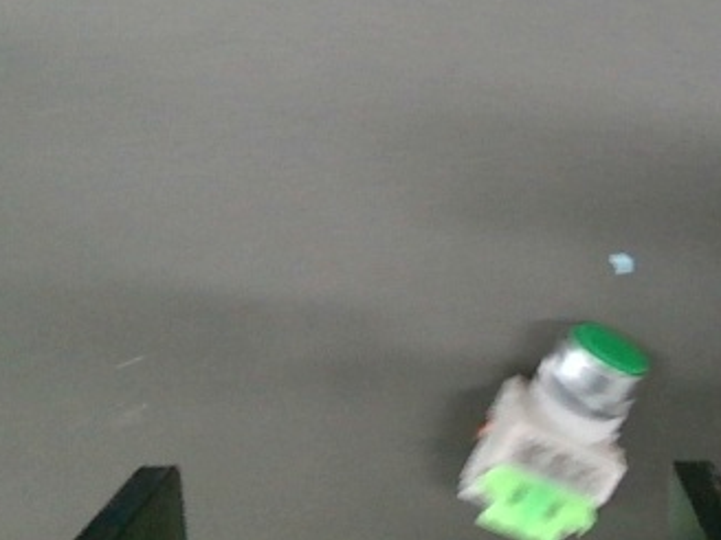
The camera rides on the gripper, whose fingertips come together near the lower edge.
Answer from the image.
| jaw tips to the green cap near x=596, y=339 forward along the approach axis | 9.4 centimeters |
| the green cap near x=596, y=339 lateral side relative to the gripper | Right |
